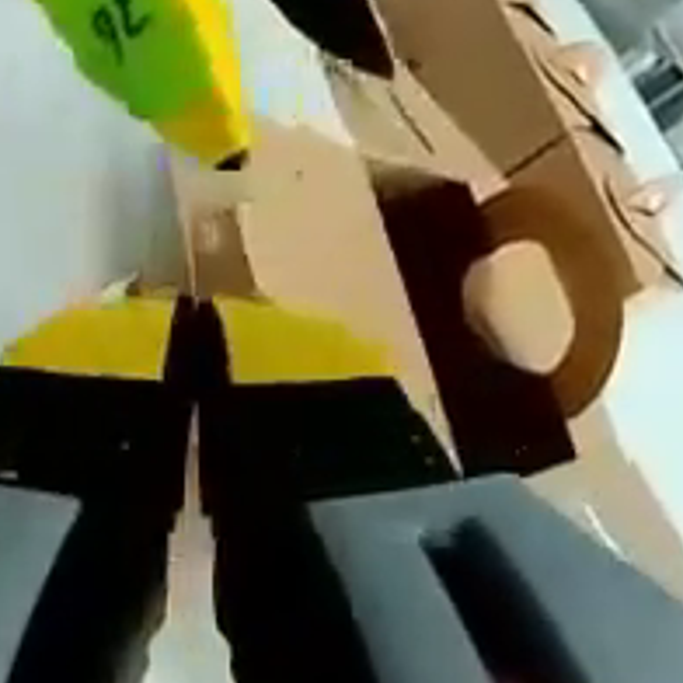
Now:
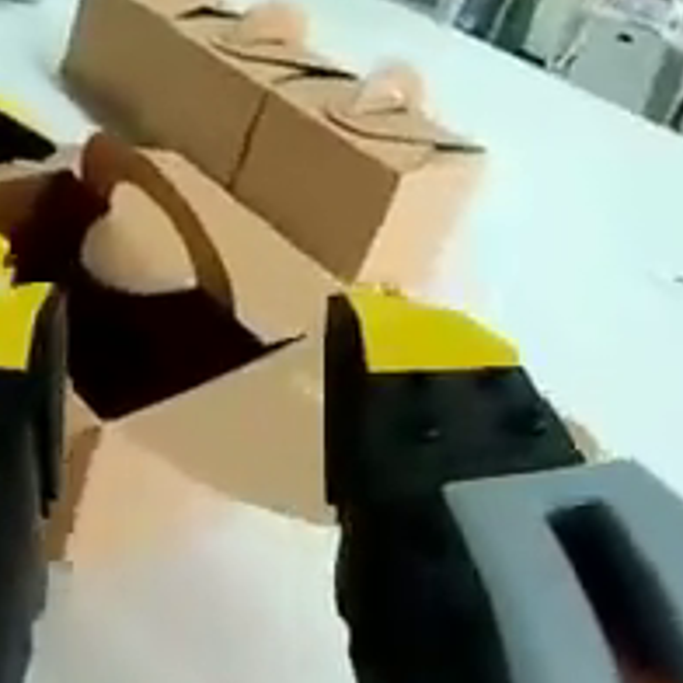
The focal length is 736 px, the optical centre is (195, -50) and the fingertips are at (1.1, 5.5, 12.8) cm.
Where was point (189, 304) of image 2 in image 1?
[527, 387]
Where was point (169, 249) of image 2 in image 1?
[548, 328]
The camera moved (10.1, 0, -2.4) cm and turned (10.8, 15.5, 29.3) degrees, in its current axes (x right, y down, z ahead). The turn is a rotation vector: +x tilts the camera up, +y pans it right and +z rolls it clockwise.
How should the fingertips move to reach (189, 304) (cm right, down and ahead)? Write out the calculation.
Same point in image 1: (527, 387)
Lens distortion: too large to triangulate
Depth ≈ 18.0 cm
Right of the camera ≈ -0.1 cm
Down from the camera ≈ 9.5 cm
Offset = (right, down, depth) - fingertips = (-0.1, 9.5, 18.0) - (1.1, 5.5, 12.8) = (-1.2, 4.0, 5.2) cm
Would closing now pinch that exact spot? no
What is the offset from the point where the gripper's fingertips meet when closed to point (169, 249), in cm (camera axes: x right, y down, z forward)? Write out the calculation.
Same point in image 1: (548, 328)
Lens distortion: too large to triangulate
Depth ≈ 18.8 cm
Right of the camera ≈ -0.7 cm
Down from the camera ≈ 8.1 cm
Offset = (right, down, depth) - fingertips = (-0.7, 8.1, 18.8) - (1.1, 5.5, 12.8) = (-1.8, 2.6, 6.0) cm
Would closing now pinch that exact spot? no
